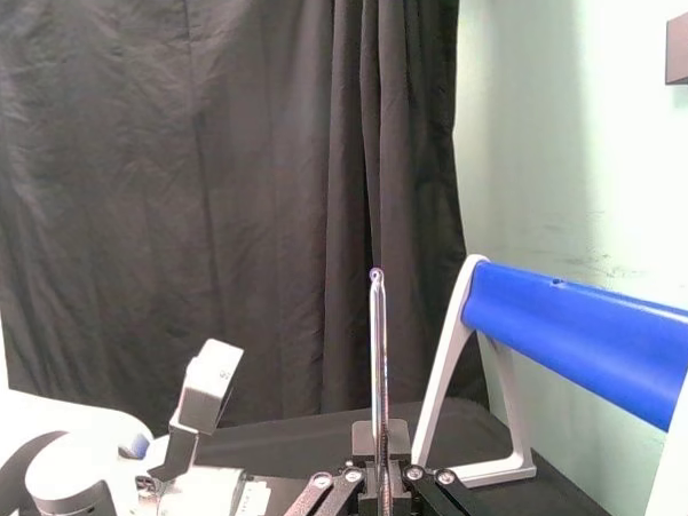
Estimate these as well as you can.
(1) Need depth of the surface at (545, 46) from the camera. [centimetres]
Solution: It's about 92 cm away.
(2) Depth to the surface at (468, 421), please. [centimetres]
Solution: Approximately 67 cm.
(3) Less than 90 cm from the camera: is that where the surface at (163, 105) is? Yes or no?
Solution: No.
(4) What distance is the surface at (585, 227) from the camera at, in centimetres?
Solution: I'd estimate 84 cm.
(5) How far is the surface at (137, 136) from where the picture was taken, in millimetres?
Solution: Its depth is about 1226 mm.
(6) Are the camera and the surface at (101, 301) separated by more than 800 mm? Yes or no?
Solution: Yes.
